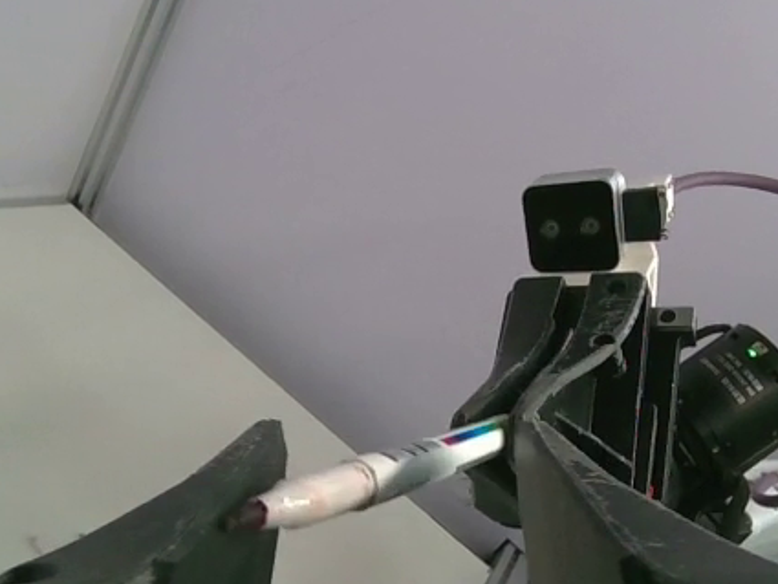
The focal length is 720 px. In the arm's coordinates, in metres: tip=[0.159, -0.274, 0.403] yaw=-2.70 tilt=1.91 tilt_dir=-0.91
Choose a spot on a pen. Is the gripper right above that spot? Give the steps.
Pen: pixel (370, 478)
Where the gripper would land: (395, 439)
Error right in the picture ~ -0.007 m
Error up in the picture ~ -0.021 m
Picture right, in the arm's axes = (cos(yaw), sin(yaw)) = (cos(-2.70), sin(-2.70)) = (-0.904, -0.427)
Picture up, in the arm's axes = (-sin(yaw), cos(yaw)) = (0.427, -0.904)
Move = error right * picture right + error up * picture up = -0.007 * (-0.904, -0.427) + (-0.021) * (0.427, -0.904) = (-0.003, 0.022) m
Goal = tip + move = (0.159, -0.274) + (-0.003, 0.022) = (0.156, -0.252) m
Length of the move = sqrt((-0.003)**2 + 0.022**2) = 0.022 m
Lined up (within 0.02 m)? 0.022 >= 0.02, so no
